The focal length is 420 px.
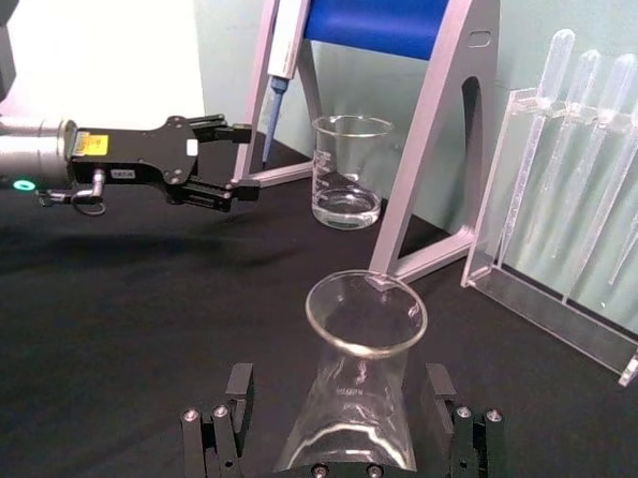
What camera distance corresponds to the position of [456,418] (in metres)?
0.137

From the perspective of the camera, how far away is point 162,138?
0.360 meters

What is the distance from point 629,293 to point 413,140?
0.232 m

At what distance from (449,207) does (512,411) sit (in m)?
0.267

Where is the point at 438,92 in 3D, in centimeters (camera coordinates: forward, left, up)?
(33.4, -9.4, 11.6)

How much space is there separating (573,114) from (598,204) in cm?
9.6

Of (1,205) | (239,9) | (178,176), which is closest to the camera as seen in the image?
(178,176)

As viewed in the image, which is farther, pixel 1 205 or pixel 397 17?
pixel 1 205

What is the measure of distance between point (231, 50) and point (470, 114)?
0.634m

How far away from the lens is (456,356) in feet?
1.107

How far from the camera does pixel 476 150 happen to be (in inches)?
16.17

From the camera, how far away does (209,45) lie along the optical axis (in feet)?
3.079

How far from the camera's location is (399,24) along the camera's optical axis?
36.9 centimetres

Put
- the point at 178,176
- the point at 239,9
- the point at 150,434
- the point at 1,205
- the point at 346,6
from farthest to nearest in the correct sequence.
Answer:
1. the point at 239,9
2. the point at 1,205
3. the point at 346,6
4. the point at 178,176
5. the point at 150,434

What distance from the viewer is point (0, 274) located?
0.403m

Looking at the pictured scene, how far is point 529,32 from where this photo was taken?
0.378 meters

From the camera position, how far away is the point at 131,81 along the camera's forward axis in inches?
37.43

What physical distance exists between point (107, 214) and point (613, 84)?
20.51 inches

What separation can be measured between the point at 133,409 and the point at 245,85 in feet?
2.318

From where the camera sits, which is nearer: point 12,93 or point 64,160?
point 64,160

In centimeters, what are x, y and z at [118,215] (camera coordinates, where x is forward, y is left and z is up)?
(51.4, 24.5, 2.8)

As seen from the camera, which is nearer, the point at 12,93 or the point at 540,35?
the point at 540,35

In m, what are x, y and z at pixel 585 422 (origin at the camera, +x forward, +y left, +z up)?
(0.287, -0.184, -0.127)
